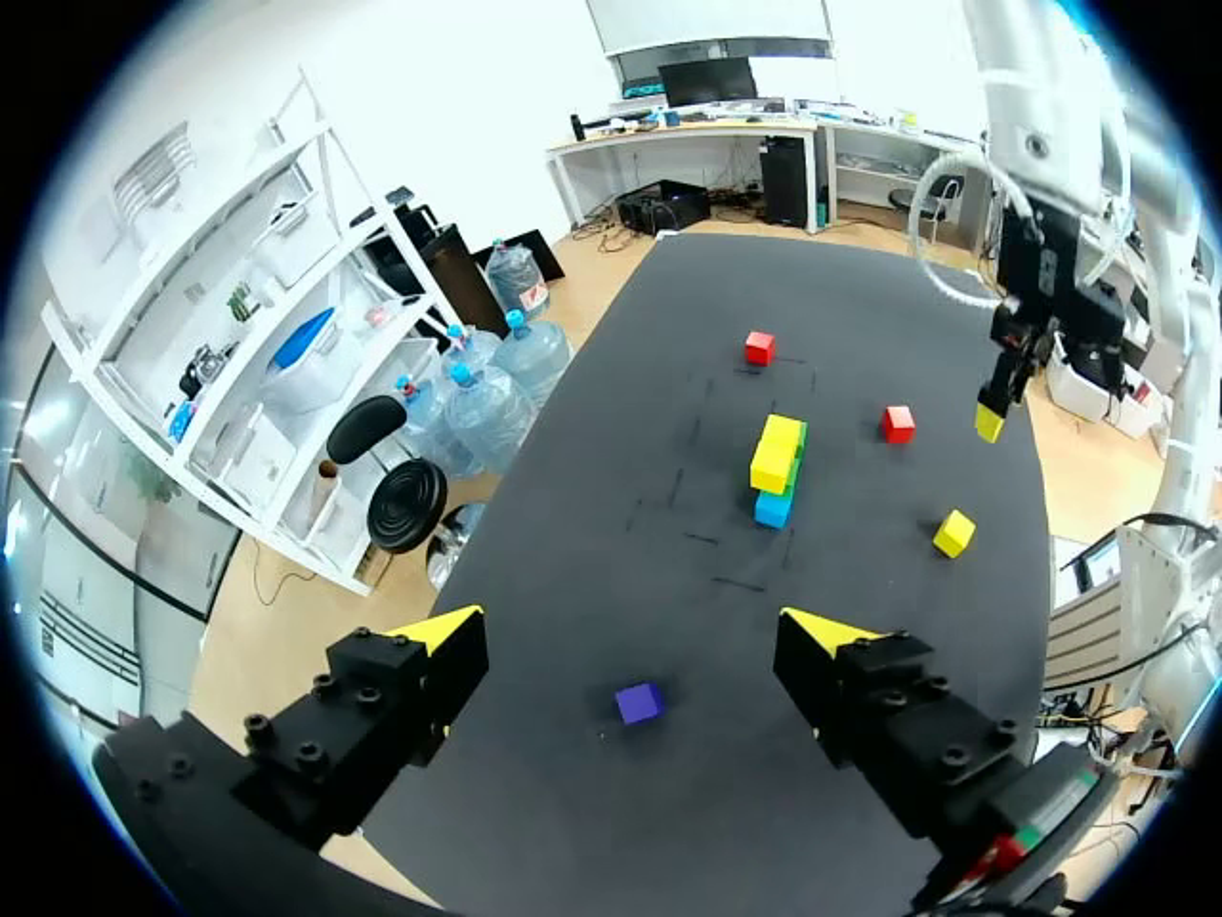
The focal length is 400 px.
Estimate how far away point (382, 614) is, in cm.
128.6
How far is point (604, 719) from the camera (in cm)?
31.3
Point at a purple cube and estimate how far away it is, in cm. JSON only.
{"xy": [638, 702], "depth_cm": 29.1}
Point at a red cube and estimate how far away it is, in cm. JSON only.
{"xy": [898, 419], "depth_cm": 36.8}
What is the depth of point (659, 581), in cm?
37.7
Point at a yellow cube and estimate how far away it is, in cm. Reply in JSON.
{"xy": [774, 459], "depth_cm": 31.8}
